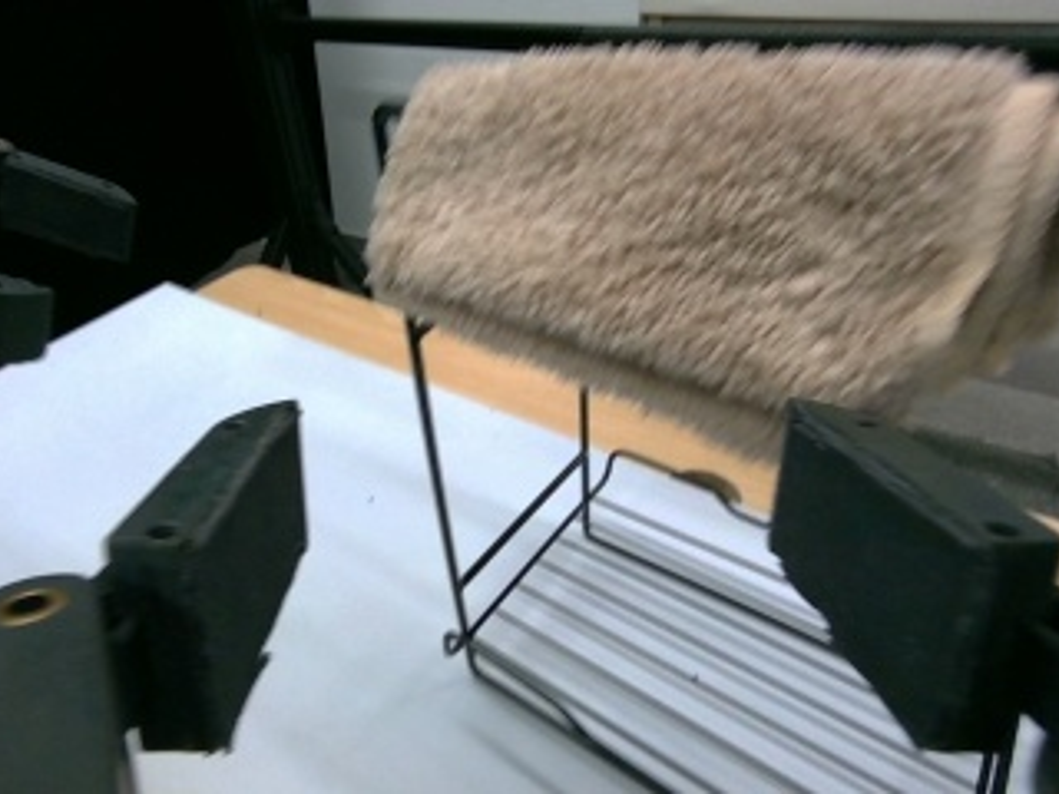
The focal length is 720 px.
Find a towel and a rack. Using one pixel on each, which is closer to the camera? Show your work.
Towel: pixel (716, 213), depth ≈ 13.0 cm
Rack: pixel (703, 636), depth ≈ 34.9 cm
Comparison: 13.0 < 34.9
Closer: towel
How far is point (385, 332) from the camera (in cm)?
63.6
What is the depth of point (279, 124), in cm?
158.9
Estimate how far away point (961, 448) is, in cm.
128.0
